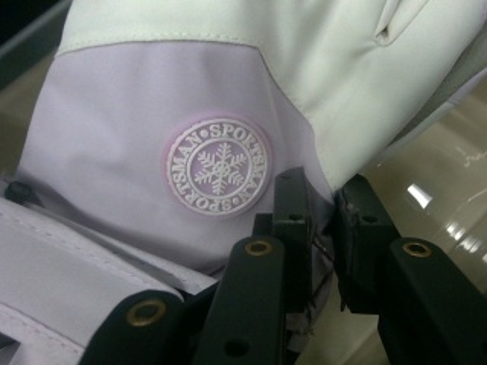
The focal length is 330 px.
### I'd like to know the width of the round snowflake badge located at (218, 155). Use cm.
2.7 cm

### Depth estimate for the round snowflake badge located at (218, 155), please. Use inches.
3.5 in

